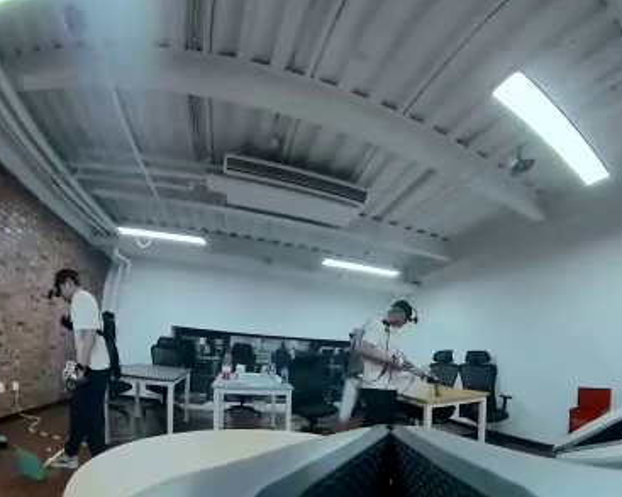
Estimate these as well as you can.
Need depth of the point at (312, 407) from the camera. Roughly is fine.
2.7 m.
the depth at the point at (485, 226)? Roughly is fine.
3.1 m.
How far away does the point at (497, 75) sit from the point where this was shot? Roughly is fine.
1.3 m.
Which one is closer up, the point at (521, 273) or the point at (548, 156)?
The point at (548, 156).
Work out how far the point at (226, 150) is from the camera's viewpoint. Roughly is fine.
2.7 m.
please estimate depth for the point at (488, 129)
Roughly is fine.
1.8 m.
